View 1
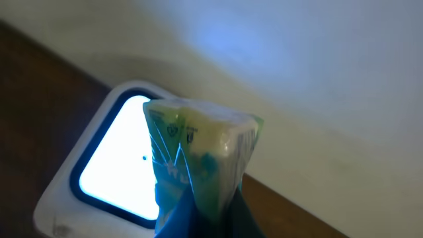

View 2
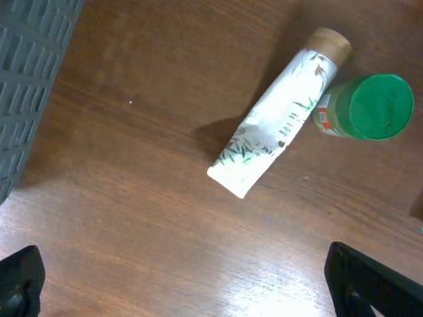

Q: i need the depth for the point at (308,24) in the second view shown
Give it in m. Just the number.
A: 0.358
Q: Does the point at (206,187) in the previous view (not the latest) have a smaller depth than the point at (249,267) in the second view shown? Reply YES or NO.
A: YES
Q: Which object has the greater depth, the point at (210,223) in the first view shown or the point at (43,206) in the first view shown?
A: point at (43,206) in the first view shown
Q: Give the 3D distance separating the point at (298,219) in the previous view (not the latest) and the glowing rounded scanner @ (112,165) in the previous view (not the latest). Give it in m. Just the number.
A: 0.243
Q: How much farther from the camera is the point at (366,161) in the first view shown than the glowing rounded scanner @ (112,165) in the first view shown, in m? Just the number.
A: 0.042
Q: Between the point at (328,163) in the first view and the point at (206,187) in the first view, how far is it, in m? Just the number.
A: 0.183
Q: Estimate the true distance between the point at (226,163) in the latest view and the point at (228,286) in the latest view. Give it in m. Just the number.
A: 0.185
